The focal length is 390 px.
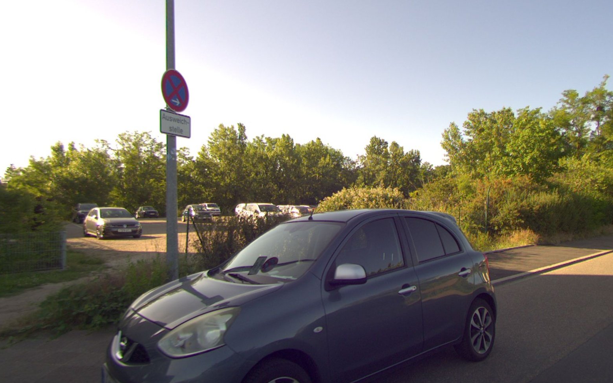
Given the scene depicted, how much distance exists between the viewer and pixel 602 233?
17565mm

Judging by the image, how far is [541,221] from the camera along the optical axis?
47.6ft

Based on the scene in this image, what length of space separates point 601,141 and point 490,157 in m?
12.1

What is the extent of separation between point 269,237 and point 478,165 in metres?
37.6

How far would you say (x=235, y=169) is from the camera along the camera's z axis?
7417 centimetres

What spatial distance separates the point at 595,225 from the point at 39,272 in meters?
21.3

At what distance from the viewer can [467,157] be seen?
35062 mm

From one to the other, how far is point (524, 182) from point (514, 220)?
98.9 inches

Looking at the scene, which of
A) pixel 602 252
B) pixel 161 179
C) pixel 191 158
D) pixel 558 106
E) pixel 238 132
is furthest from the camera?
pixel 238 132

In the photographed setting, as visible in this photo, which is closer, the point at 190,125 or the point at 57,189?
the point at 190,125

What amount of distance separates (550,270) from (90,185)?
42.6m

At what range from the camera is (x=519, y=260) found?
1014 centimetres

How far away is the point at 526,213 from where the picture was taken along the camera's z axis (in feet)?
47.2

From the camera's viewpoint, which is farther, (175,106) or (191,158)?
(191,158)

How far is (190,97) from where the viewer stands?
19.9 ft

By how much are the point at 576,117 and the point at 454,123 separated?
11.1 metres

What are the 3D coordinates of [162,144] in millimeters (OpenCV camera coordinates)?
(-25329, -7862, 69920)

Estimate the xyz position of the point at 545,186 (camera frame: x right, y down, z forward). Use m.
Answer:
(10.76, -0.22, 17.20)

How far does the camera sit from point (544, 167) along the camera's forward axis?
700 inches

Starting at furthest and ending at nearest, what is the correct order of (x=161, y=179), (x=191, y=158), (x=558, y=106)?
(x=191, y=158)
(x=161, y=179)
(x=558, y=106)

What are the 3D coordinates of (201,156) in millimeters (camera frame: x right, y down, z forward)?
(-20968, -6803, 79805)

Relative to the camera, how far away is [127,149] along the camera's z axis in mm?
64943

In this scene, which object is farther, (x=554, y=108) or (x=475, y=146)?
(x=554, y=108)
